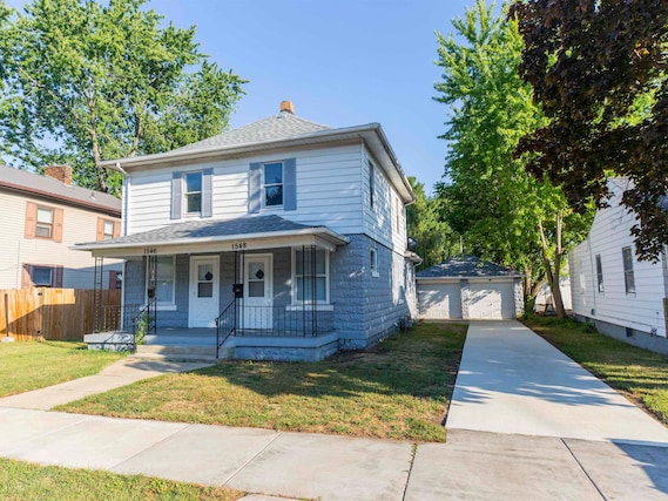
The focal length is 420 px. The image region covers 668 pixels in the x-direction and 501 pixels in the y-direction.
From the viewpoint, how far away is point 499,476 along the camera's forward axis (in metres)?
3.52

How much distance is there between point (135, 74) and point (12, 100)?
734 centimetres

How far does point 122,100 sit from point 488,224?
2473 cm

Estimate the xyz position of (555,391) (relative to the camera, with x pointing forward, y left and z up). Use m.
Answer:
(6.43, -3.35, -2.13)

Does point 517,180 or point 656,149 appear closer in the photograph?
point 656,149

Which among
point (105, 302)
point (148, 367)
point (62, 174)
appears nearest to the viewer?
point (148, 367)

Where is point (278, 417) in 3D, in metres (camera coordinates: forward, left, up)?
(5.09, 0.68, -2.04)

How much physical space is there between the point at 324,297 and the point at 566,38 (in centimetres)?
711

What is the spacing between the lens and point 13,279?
15.8 metres

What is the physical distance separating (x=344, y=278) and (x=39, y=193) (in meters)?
14.0

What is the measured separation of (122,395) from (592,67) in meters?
7.95

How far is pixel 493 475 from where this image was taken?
3.55 metres

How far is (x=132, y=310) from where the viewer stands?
11821 mm

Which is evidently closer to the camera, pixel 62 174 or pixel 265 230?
pixel 265 230

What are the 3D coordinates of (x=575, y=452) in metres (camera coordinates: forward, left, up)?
(4.06, -2.30, -1.93)

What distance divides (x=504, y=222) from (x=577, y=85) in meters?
13.8

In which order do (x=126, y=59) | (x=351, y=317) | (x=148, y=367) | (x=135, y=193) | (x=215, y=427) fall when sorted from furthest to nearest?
(x=126, y=59)
(x=135, y=193)
(x=351, y=317)
(x=148, y=367)
(x=215, y=427)

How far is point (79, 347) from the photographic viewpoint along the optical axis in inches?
447

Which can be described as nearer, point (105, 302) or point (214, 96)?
point (105, 302)

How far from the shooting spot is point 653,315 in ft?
33.4

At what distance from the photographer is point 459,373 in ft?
25.3

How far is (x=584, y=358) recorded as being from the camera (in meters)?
9.18

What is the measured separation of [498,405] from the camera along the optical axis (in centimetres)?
567
